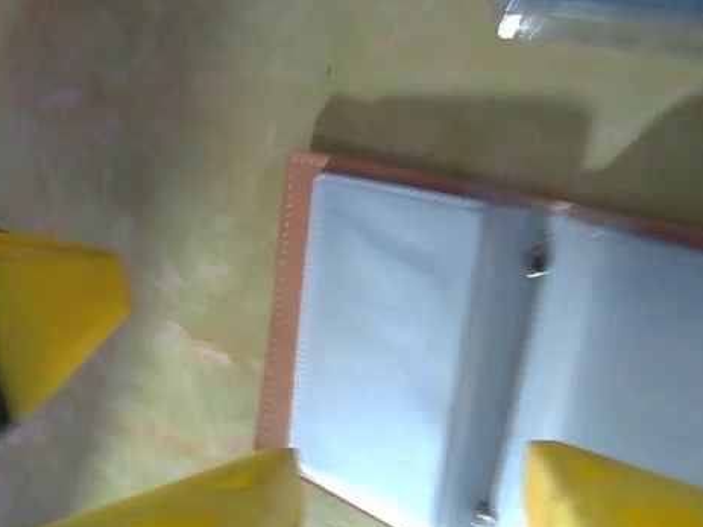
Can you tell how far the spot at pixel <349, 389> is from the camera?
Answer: 0.174m.
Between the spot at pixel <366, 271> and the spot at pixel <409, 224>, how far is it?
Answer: Approximately 0.019m.
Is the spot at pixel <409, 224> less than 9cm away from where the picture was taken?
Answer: No.
